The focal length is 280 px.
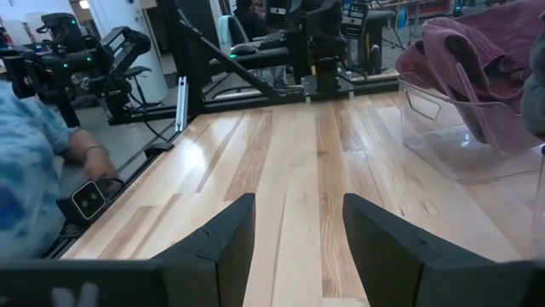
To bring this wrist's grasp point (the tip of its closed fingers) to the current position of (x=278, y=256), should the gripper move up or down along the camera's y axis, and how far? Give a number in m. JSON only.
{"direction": "down", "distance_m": 0.087}

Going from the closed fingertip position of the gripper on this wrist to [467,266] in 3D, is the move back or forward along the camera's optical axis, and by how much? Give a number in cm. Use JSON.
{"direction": "back", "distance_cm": 6.2}

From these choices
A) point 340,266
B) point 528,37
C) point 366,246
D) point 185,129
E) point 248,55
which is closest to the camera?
point 366,246

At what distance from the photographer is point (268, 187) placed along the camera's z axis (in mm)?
403

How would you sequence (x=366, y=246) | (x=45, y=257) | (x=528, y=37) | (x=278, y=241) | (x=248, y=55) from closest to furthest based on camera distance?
(x=366, y=246), (x=278, y=241), (x=45, y=257), (x=528, y=37), (x=248, y=55)

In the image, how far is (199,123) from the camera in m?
0.71

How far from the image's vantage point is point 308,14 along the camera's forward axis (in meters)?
0.47

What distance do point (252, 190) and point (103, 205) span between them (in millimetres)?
225

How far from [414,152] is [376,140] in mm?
69

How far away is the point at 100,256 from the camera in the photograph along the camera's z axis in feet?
1.08

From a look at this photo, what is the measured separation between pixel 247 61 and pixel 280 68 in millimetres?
154

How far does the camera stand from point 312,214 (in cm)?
33.6

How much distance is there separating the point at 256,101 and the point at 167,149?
274mm

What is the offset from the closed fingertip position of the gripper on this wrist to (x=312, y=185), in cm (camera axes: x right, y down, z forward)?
(4.5, 2.4, 27.9)

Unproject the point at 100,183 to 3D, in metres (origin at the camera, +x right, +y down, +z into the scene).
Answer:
(-0.266, 0.045, 0.422)

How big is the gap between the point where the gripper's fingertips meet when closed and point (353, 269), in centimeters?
18.6

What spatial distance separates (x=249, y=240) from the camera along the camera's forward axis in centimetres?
8.9

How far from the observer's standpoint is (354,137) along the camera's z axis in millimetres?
498

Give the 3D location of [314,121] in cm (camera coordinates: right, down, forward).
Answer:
(8.9, -7.1, 59.3)

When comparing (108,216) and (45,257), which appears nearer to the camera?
(45,257)

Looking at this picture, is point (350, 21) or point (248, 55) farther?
point (248, 55)

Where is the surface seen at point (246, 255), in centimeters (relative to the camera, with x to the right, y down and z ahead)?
(-0.8, 3.1, 8.6)

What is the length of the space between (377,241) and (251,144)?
473mm

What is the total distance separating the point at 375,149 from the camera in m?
0.45

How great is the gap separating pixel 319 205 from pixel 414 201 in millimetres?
111

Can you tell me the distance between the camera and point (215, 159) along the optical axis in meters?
0.51

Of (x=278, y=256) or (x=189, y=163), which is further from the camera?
(x=189, y=163)
